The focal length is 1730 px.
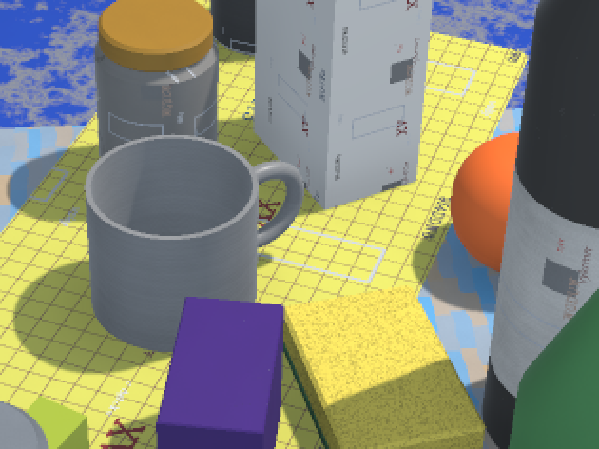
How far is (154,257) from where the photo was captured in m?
0.863

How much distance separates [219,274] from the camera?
0.881 m

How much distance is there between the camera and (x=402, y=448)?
82.2cm

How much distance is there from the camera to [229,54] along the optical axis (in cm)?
112.7

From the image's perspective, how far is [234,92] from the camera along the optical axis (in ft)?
3.584

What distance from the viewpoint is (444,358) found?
2.847ft

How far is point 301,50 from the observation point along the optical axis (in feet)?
3.170

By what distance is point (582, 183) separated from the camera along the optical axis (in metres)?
0.734

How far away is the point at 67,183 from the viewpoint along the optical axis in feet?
3.324
